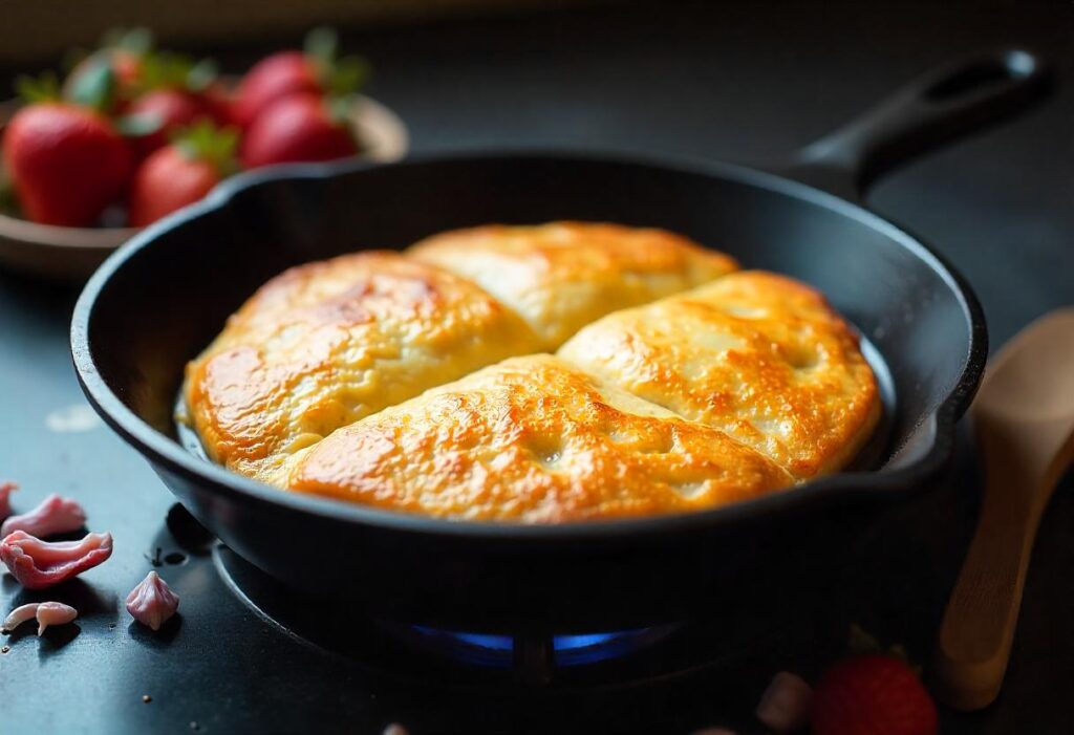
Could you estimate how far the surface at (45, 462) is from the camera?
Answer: 0.511 metres.
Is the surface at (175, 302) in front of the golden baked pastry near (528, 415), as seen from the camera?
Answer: No.
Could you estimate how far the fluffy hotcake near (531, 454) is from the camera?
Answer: 0.416 metres.
